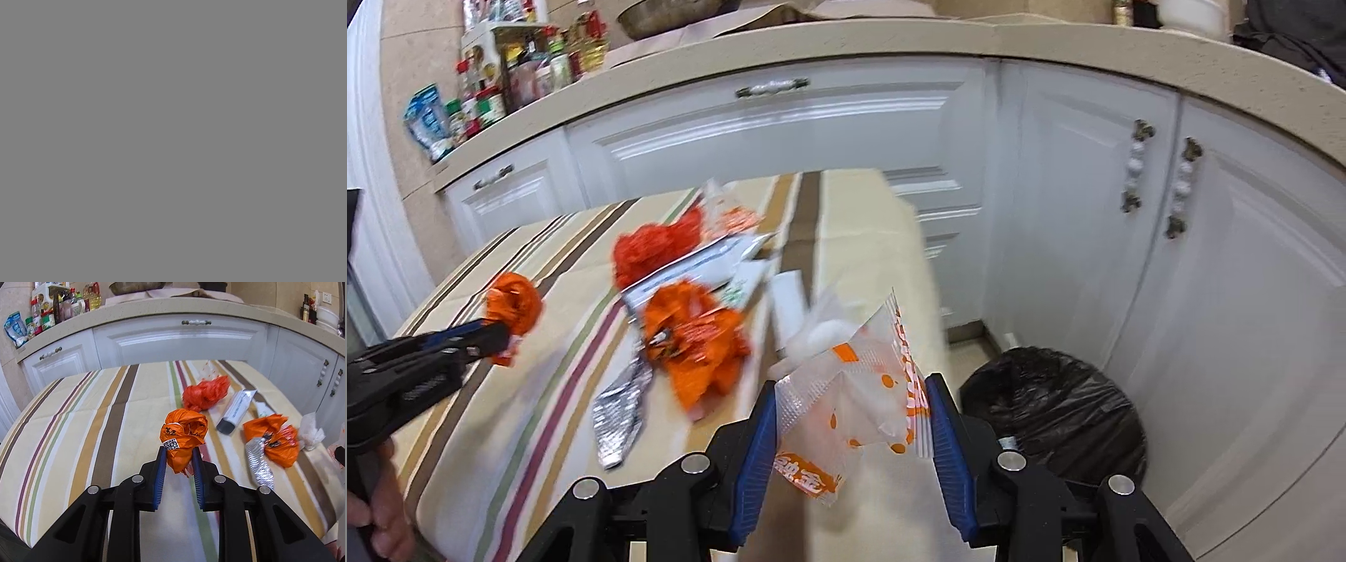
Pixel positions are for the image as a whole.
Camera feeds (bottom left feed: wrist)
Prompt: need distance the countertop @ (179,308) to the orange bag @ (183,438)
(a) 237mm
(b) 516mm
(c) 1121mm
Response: b

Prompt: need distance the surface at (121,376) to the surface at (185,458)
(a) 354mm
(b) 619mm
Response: a

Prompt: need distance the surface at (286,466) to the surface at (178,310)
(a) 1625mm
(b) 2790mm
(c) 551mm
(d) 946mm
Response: c

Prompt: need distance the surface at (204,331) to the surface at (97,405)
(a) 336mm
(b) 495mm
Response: b

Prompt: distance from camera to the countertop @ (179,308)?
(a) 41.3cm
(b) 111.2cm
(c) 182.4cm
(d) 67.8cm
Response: a

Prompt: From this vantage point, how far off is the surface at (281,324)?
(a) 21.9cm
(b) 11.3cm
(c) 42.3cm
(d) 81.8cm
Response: c

